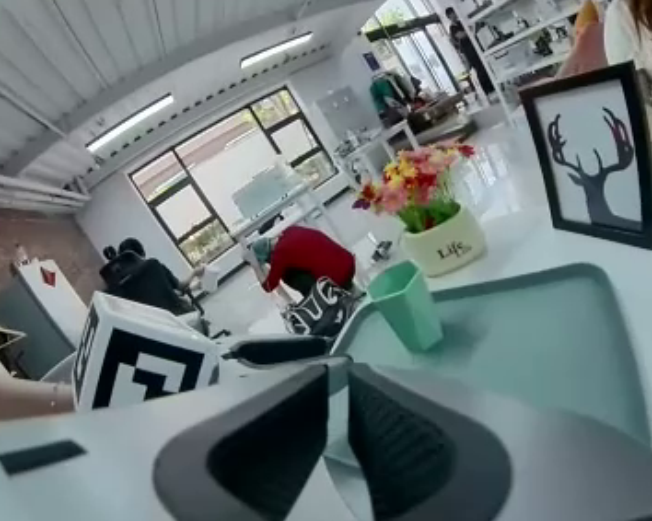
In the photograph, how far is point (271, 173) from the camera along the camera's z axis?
2.150 metres

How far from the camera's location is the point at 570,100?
0.215 metres

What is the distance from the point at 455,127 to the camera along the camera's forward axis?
3541 mm

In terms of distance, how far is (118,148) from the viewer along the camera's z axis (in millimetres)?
3556

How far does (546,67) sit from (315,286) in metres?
3.278

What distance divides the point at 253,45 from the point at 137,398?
168.89 inches

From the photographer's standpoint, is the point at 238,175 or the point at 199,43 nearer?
the point at 199,43

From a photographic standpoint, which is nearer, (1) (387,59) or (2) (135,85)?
(2) (135,85)

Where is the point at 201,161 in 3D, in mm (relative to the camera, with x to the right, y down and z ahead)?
(-2114, -1642, 4287)

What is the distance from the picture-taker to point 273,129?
456.5 centimetres

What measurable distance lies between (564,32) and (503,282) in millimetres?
3726

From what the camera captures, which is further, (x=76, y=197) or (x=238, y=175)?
(x=238, y=175)

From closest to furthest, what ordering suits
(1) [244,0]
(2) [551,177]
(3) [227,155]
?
(2) [551,177]
(1) [244,0]
(3) [227,155]

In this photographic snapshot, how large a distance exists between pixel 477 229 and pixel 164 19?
3.129m

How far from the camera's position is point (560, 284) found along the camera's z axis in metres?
0.260

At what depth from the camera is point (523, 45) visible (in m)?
2.040

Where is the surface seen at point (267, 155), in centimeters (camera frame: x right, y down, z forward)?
(-104.8, -186.0, 468.6)

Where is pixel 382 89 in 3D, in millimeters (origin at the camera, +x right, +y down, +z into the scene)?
(1095, -3326, 4751)

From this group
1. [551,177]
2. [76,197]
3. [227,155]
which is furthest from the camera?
[227,155]

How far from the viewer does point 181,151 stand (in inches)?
162.15

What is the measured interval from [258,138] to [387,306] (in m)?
4.980

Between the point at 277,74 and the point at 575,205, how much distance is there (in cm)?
536.8

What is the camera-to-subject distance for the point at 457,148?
37.7 cm
